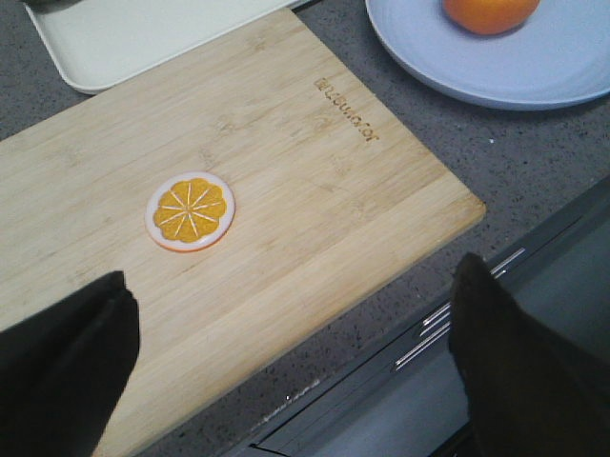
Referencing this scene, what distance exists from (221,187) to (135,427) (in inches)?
5.82

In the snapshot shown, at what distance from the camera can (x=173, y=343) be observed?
266 mm

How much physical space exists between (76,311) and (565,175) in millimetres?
315

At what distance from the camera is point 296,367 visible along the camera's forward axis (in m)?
0.266

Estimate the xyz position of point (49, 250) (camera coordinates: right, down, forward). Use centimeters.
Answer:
(-16.1, 2.7, 29.6)

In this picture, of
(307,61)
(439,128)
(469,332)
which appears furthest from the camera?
(307,61)

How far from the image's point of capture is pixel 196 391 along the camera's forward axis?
25.2cm

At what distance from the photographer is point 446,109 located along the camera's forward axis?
0.351 meters

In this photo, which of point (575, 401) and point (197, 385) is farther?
point (197, 385)

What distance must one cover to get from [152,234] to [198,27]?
20.6 cm

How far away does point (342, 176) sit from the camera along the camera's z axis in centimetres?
31.4

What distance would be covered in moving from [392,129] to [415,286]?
11.2 centimetres

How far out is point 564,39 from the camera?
14.41 inches

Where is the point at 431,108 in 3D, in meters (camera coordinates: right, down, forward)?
(0.094, -0.075, 0.353)

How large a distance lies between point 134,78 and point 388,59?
20.1 centimetres

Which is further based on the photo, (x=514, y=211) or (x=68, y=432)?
(x=514, y=211)

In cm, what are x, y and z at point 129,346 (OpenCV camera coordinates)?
(-3.6, 2.9, 9.7)

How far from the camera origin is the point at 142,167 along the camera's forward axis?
325 mm

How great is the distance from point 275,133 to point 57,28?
23.9 centimetres

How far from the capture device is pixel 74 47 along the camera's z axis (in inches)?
15.88

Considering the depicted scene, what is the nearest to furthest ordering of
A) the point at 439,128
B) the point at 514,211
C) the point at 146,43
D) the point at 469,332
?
1. the point at 469,332
2. the point at 514,211
3. the point at 439,128
4. the point at 146,43

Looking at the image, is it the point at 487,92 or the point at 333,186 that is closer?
the point at 333,186

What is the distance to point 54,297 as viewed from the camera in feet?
0.922
